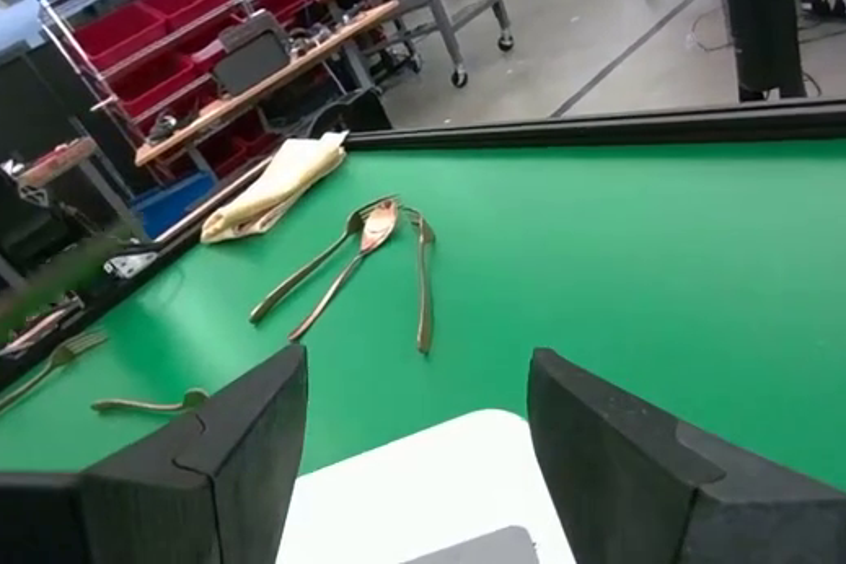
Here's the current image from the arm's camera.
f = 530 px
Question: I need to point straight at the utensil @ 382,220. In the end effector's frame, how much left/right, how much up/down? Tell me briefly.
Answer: Go 0.2 cm right and 6.6 cm down.

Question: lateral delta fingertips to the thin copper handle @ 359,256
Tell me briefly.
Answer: 1.8 cm left, approximately.

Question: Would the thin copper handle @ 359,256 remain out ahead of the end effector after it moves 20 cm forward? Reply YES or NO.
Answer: YES.

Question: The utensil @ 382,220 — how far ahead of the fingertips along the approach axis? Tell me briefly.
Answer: Approx. 36.4 cm.

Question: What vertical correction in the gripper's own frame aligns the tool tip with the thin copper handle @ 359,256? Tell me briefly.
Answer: Move the gripper 9.1 cm down.

